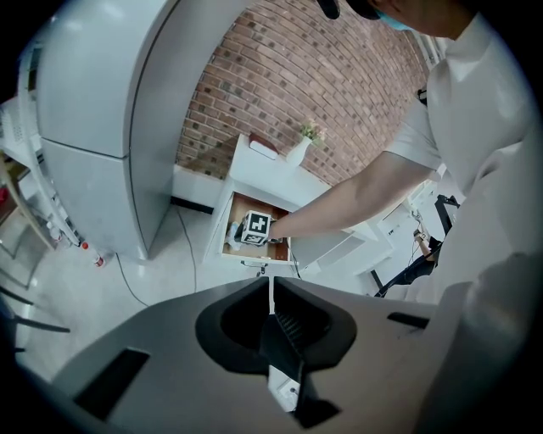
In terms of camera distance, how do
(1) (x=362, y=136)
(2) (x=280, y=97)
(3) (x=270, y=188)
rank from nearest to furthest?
(3) (x=270, y=188)
(2) (x=280, y=97)
(1) (x=362, y=136)

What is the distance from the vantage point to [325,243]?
1.097 meters

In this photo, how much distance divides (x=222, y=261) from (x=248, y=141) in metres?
0.834

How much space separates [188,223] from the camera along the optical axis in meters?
1.034

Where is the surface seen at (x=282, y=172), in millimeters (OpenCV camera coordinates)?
(50, -221, 648)

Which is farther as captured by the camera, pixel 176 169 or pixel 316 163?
pixel 316 163

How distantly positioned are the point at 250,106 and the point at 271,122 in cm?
18.9

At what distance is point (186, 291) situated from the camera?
0.676m

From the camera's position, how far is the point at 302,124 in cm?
85.0

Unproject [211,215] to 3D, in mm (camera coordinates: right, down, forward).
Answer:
(-629, 11, 1230)

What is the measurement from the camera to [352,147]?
1048mm

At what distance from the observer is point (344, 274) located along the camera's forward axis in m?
1.744

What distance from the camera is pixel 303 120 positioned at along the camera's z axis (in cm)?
83.3

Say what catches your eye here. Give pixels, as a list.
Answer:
- drawer (235, 226)
- grey cabinet (94, 128)

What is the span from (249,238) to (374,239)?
3.907 ft

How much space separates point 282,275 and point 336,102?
5.281 feet

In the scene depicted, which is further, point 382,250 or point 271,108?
point 382,250

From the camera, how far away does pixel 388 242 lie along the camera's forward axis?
4.391 ft
